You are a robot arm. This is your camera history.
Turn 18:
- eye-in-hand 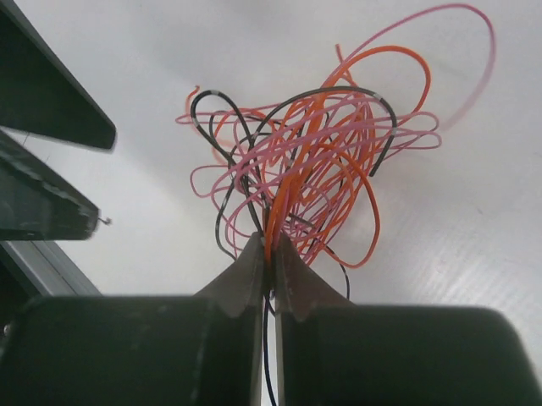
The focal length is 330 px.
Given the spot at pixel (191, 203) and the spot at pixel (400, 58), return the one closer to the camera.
The spot at pixel (400, 58).

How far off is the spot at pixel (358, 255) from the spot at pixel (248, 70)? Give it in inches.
6.5 inches.

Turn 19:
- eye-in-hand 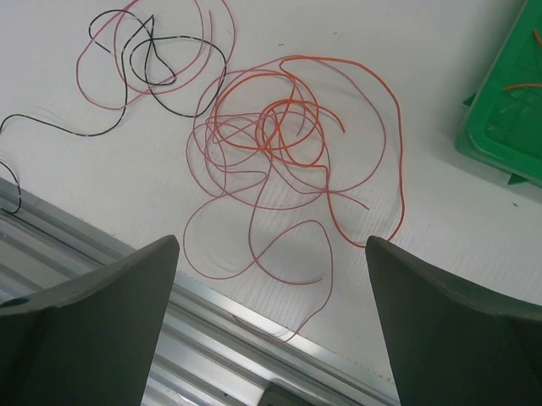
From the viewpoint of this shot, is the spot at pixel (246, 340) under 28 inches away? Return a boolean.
True

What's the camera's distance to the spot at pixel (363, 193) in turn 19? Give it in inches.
11.6 inches.

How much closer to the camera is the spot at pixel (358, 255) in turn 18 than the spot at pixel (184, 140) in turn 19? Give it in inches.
3.7 inches.

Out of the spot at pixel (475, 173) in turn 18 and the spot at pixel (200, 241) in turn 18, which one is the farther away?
The spot at pixel (200, 241) in turn 18.

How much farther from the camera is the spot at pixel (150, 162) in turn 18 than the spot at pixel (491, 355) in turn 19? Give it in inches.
8.7 inches.

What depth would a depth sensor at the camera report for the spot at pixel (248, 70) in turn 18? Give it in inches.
10.3 inches.

